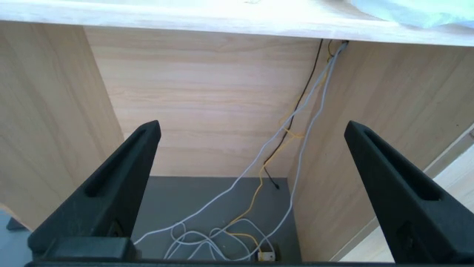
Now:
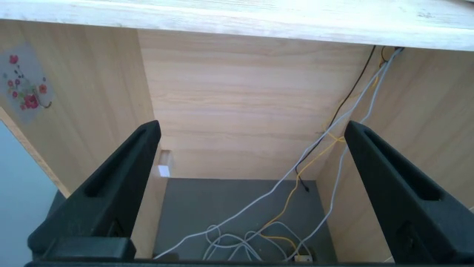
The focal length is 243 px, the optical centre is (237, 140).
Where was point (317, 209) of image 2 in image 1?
[285, 206]
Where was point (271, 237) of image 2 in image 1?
[236, 234]
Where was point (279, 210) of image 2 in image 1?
[246, 207]
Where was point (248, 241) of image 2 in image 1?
[212, 238]
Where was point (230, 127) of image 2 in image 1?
[192, 123]
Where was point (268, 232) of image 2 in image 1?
[233, 229]
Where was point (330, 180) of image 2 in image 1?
[296, 177]
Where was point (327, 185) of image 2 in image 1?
[294, 182]
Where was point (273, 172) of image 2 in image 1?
[241, 169]
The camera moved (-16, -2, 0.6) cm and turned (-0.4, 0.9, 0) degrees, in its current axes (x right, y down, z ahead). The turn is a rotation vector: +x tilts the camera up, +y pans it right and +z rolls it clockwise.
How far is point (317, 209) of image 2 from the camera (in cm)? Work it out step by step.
Same point in image 1: (285, 206)
Lens distortion: small
Corrected for the turn = (285, 206) rotated by (0.4, -0.9, 0) degrees = (281, 204)
Shift in x = 281 - 317 = -36 px
Pixels from centre = 281 - 237 = 44 px
Depth = (focal length × move right - pixels from centre × move ahead) / shift = (243 × (-16) - 44 × 0.6) / (-36) = (-3888 - 26.4) / (-36) = -3914.4 / (-36) = 108.7 cm
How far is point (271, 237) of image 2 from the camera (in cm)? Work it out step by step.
Same point in image 1: (236, 234)
Lens distortion: small
Corrected for the turn = (236, 234) rotated by (0.4, -0.9, 0) degrees = (232, 232)
Shift in x = 232 - 271 = -39 px
Pixels from centre = 232 - 237 = -5 px
Depth = (focal length × move right - pixels from centre × move ahead) / shift = (243 × (-16) - (-5) × 0.6) / (-39) = (-3888 - (-3)) / (-39) = -3885 / (-39) = 99.6 cm
